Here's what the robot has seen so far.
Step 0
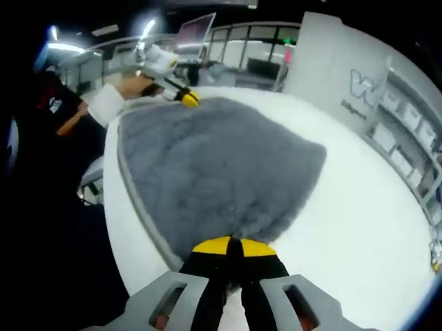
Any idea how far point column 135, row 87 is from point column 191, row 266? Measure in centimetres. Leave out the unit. 37.7
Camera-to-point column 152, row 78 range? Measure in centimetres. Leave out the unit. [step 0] 25.7
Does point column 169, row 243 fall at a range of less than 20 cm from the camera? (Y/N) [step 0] Y
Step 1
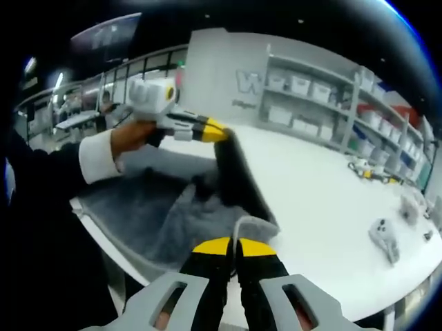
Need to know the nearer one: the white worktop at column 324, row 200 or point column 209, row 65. white worktop at column 324, row 200
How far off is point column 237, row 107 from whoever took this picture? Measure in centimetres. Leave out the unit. 268.2
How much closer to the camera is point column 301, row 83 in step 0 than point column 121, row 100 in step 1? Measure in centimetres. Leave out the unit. 150.8
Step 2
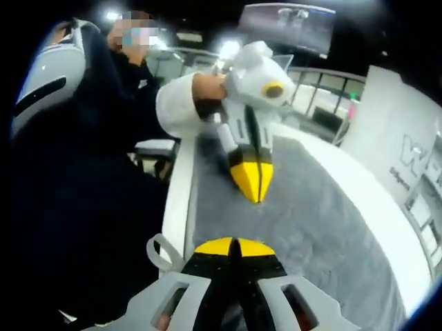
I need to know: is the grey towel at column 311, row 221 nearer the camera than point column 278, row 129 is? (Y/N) Y
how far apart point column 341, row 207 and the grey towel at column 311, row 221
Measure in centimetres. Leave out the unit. 10.6
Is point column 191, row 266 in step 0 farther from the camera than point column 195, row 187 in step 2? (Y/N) N
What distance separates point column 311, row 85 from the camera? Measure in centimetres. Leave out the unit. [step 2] 342.7
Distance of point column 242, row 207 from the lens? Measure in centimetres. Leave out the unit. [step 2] 15.4
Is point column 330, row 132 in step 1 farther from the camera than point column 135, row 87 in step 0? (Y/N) Y
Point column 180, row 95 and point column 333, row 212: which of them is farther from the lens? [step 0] point column 180, row 95
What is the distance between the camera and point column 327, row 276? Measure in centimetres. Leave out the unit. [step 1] 13.6
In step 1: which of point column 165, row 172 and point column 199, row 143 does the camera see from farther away point column 199, row 143
